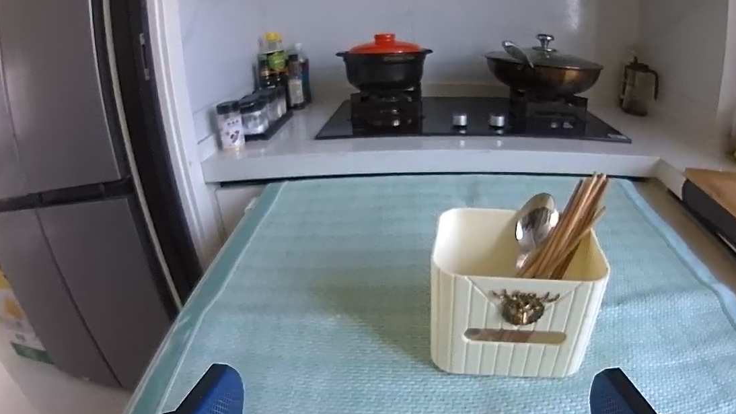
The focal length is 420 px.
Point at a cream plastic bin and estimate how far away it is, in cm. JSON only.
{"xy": [494, 321], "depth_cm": 37.0}
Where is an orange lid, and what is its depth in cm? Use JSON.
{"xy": [382, 44], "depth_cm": 97.4}
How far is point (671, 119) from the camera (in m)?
1.060
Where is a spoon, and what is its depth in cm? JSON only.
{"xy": [539, 215], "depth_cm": 42.9}
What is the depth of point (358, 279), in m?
0.560
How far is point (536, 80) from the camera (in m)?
0.935
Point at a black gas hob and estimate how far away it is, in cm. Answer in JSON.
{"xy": [404, 114], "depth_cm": 102.5}
